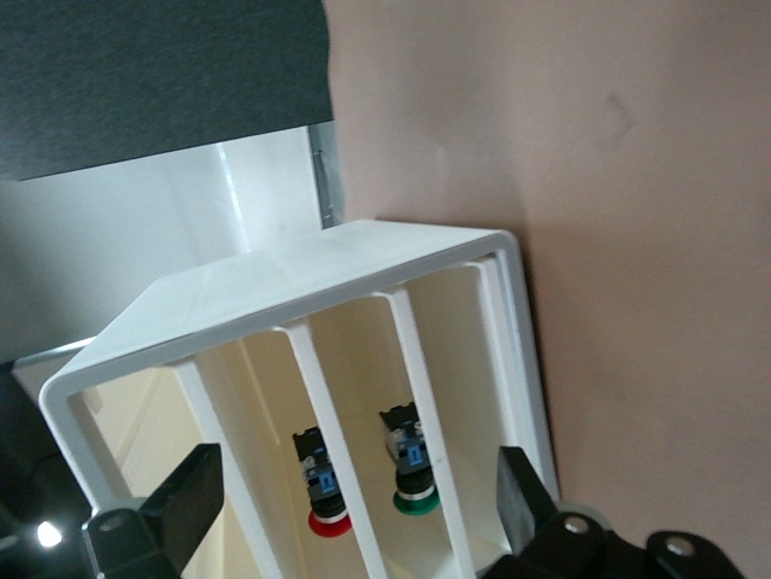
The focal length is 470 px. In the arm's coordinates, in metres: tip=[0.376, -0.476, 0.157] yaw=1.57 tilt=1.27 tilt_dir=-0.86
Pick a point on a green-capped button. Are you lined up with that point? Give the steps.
Green-capped button: at (407, 467)
Going straight down, the gripper lands at: (699, 331)
Error right in the picture ≈ -0.071 m
Error up in the picture ≈ -0.173 m
Picture right, in the arm's axes = (cos(yaw), sin(yaw)) = (cos(1.57), sin(1.57)) = (0.001, 1.000)
Picture up, in the arm's axes = (-sin(yaw), cos(yaw)) = (-1.000, 0.001)
Move = error right * picture right + error up * picture up = -0.071 * (0.001, 1.000) + (-0.173) * (-1.000, 0.001) = (0.173, -0.071) m
Goal = tip + move = (0.376, -0.476) + (0.173, -0.071) = (0.549, -0.547) m
Distance to move = sqrt(0.173^2 + (-0.071)^2) = 0.187 m
Lined up (within 0.02 m)? 0.187 >= 0.02, so no
